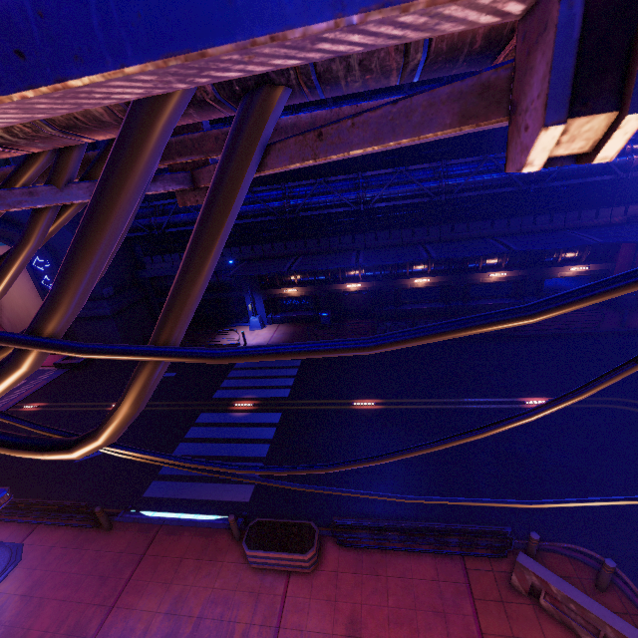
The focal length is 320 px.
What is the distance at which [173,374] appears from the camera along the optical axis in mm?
21594

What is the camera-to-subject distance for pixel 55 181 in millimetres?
2230

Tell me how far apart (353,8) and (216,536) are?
43.7 ft

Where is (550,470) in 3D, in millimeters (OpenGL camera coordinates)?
(8452, -5507, -11633)

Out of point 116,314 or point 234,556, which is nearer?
point 234,556

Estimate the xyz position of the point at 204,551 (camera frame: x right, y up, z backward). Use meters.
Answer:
(-3.70, -7.54, -10.33)

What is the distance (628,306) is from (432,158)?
82.7 ft

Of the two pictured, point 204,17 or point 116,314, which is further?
point 116,314

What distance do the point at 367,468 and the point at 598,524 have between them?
7266 millimetres

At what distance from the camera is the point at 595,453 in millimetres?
12031

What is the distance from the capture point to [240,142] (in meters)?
1.65

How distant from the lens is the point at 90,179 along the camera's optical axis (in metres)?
2.52

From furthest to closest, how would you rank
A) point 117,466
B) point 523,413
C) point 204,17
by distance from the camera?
point 117,466 → point 523,413 → point 204,17

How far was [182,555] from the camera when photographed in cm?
1030

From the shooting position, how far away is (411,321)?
22141mm

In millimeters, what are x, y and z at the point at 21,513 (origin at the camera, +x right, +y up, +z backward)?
(-11165, -7312, -11969)

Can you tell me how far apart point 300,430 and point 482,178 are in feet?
58.4

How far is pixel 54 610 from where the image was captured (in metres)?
9.33

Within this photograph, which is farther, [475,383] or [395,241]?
[395,241]

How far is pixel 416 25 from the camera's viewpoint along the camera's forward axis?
716mm

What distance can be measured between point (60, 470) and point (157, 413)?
15.0 ft

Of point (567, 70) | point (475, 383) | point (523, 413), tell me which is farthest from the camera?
point (475, 383)

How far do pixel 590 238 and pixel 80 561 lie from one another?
89.1 feet
